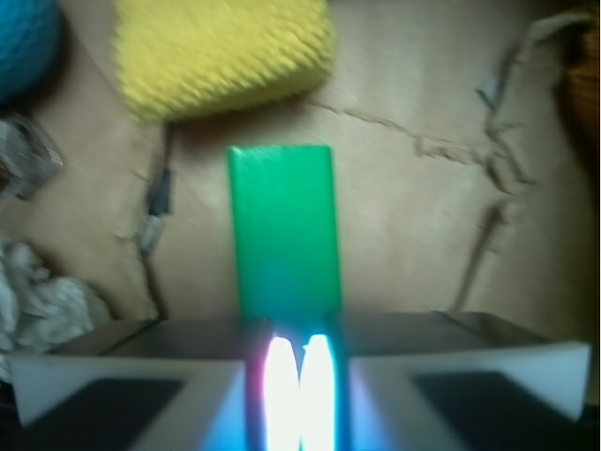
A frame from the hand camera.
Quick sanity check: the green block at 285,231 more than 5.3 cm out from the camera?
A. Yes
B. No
A
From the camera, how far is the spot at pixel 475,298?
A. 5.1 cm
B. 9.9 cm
B
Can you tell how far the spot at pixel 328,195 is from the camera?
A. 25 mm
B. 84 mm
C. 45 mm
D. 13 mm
B
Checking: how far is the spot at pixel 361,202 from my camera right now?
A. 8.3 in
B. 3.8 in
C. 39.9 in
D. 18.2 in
B
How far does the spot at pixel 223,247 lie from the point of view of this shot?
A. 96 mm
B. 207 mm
A
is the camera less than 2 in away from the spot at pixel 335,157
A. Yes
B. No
B
